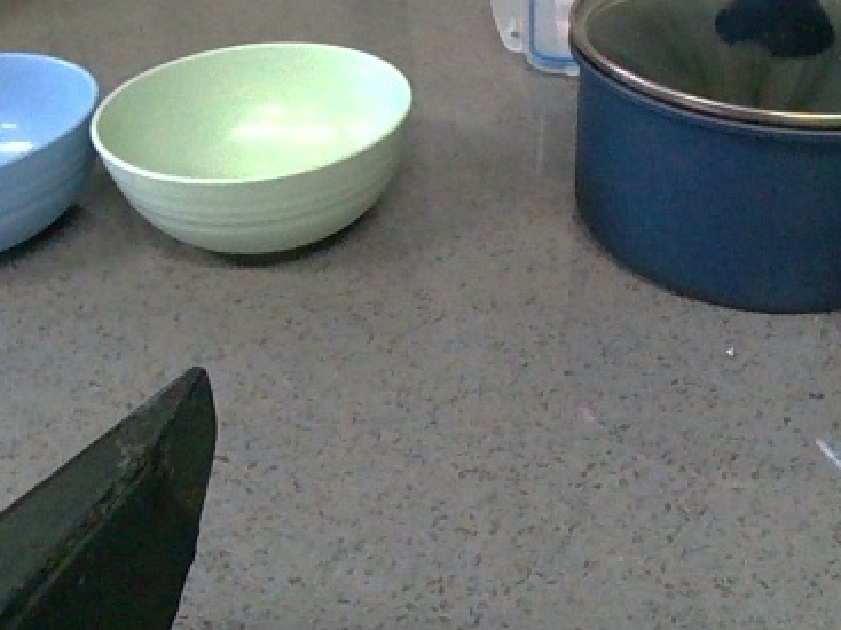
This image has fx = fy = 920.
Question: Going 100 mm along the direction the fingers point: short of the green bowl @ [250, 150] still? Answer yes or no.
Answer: Yes.

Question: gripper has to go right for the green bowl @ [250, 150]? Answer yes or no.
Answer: No.

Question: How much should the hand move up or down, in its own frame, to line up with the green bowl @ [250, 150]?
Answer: 137 mm down.

